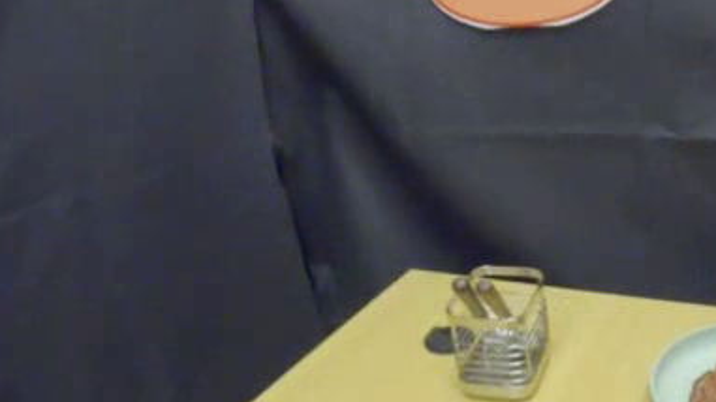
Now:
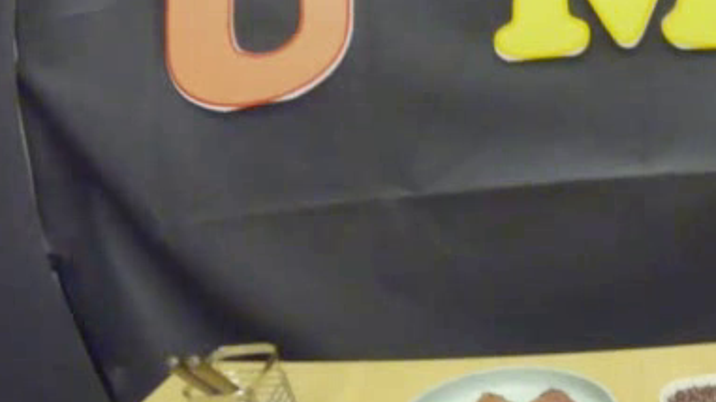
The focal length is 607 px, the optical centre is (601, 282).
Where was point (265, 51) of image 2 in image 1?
out of view
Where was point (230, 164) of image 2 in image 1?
[483, 81]
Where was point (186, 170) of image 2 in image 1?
[435, 81]
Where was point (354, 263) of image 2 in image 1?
[608, 199]
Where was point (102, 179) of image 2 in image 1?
[336, 84]
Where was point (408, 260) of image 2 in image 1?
[665, 203]
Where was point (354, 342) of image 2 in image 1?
[590, 276]
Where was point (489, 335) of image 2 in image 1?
out of view
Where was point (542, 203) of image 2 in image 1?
out of view
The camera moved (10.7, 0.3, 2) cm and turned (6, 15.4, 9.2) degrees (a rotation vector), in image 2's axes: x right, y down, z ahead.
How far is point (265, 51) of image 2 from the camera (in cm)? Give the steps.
Same point in image 1: out of view, so can't triangulate
Depth ≈ 63.0 cm
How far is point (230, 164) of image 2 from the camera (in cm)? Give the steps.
Same point in image 1: (483, 81)
Lens distortion: too large to triangulate
Depth ≈ 66.3 cm
